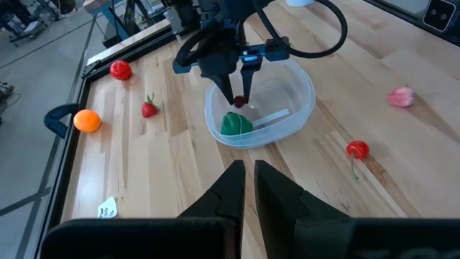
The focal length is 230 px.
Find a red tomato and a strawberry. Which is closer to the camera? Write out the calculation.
Red tomato: at (356, 147), depth ≈ 29.2 cm
Strawberry: at (149, 108), depth ≈ 49.1 cm
Compare the depths: 29.2 < 49.1
Closer: red tomato
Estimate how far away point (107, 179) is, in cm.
43.3
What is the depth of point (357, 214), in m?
0.26
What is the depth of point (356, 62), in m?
0.40
